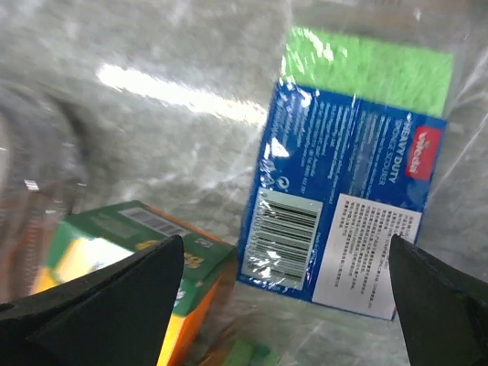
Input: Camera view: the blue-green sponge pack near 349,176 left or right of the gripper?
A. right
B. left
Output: A.
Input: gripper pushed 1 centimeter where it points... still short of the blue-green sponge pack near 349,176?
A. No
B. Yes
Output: B.
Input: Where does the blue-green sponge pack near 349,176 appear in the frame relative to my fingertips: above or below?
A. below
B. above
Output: B.
